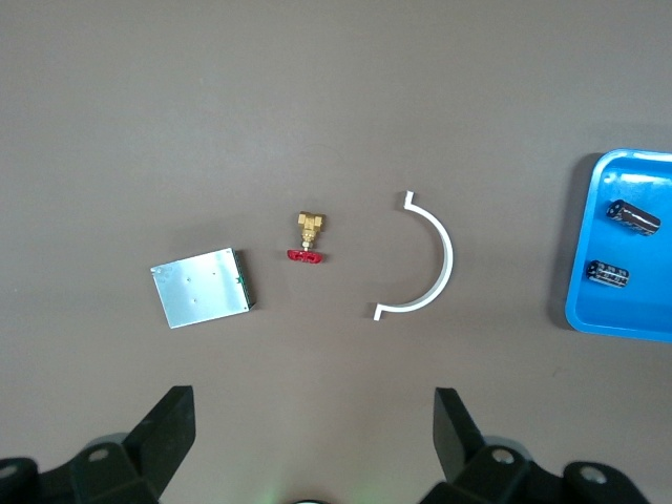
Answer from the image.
Prompt: farther from camera: the spot at (x=431, y=469) or the spot at (x=652, y=146)?
Response: the spot at (x=431, y=469)

Prompt: Estimate the distance from the camera to the spot at (x=122, y=203).
Response: 632 mm

Prompt: Distance, the spot at (x=191, y=355) to the spot at (x=425, y=146)?
Response: 494 mm

Prompt: Say the depth of the spot at (x=425, y=146).
Response: 594 mm

Prompt: Checking: how far is the spot at (x=202, y=364) from my camera right now?
Response: 665 mm

